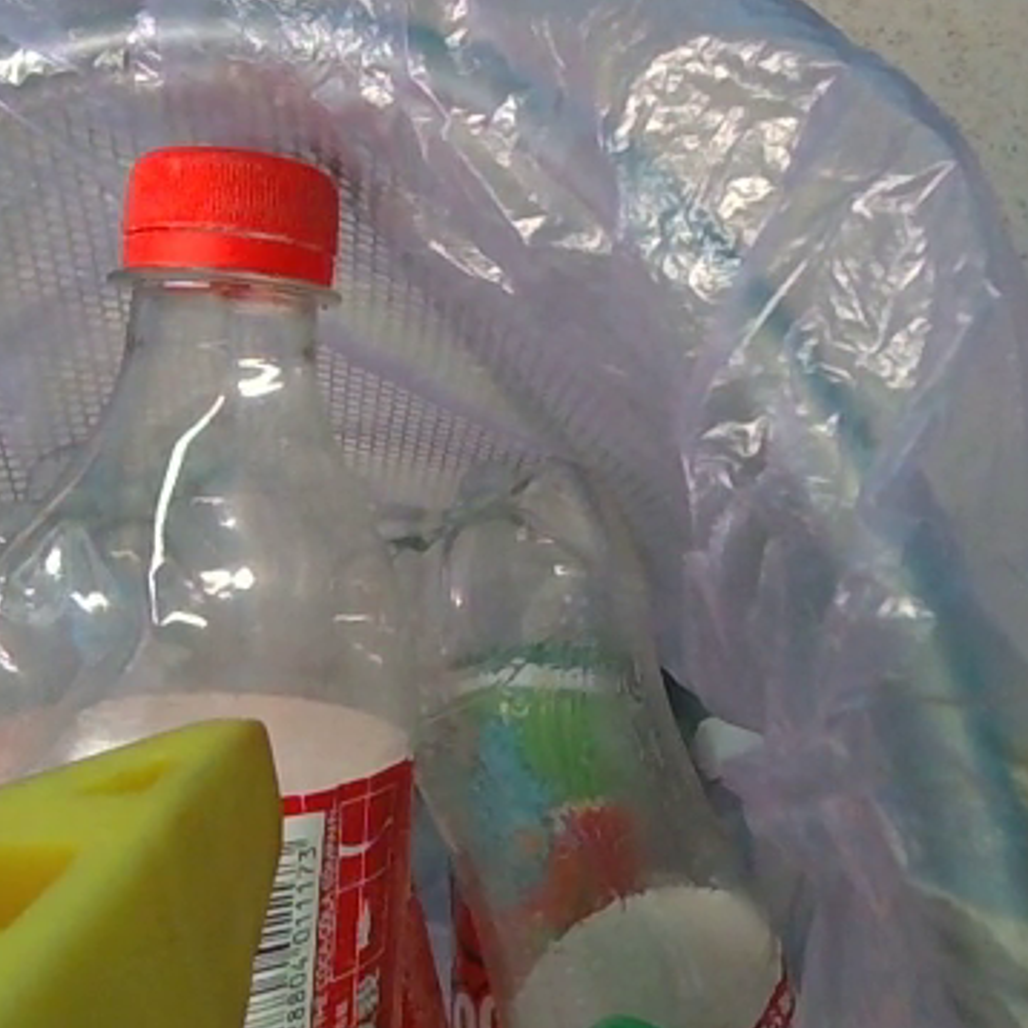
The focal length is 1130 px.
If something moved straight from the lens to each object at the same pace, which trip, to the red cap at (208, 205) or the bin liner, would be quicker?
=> the bin liner
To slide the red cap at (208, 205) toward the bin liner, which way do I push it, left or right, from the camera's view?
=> right
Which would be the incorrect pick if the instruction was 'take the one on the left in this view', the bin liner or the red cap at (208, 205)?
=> the bin liner
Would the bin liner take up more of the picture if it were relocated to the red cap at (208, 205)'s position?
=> no
